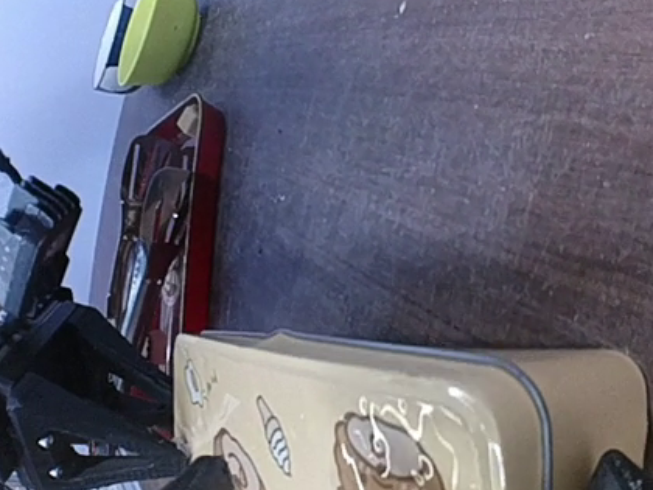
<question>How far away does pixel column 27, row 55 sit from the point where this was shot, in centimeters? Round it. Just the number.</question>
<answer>65</answer>
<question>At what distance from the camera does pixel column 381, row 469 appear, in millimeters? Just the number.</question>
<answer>106</answer>
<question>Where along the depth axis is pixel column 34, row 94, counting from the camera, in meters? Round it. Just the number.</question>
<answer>0.67</answer>
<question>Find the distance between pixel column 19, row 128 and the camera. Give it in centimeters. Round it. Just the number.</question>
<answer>67</answer>
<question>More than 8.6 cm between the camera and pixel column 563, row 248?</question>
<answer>Yes.</answer>
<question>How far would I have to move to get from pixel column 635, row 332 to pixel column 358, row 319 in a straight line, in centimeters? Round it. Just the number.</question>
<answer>11</answer>
